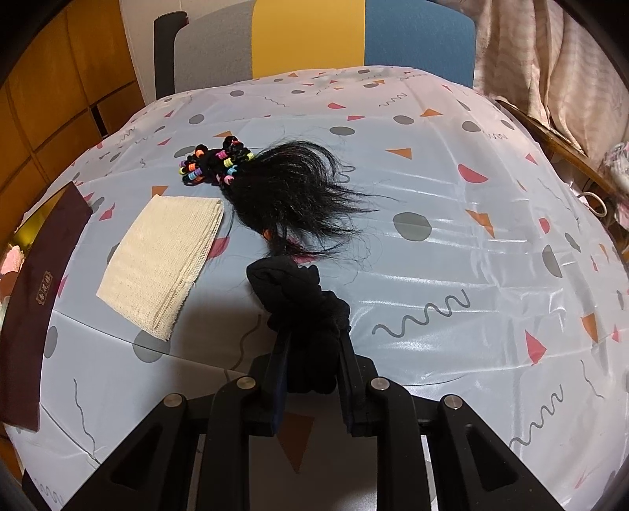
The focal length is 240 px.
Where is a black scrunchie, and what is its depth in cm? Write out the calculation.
Pixel: (302, 311)
Edge pixels: (284, 255), (333, 390)
Apparent span = √((333 - 284)² + (390 - 255)²) = 144 px
Actual span ≈ 6.7 cm
Depth = focal length × actual span / apparent span = 240 × 6.7 / 144 = 11.2 cm
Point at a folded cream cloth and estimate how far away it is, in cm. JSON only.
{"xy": [160, 263], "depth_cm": 13.9}
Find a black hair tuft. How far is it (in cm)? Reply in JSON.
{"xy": [290, 197], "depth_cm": 15.2}
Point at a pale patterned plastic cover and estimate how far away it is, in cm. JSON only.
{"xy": [452, 244], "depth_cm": 15.6}
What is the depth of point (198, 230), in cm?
15.0
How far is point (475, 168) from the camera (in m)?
0.200
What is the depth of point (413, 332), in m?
0.124
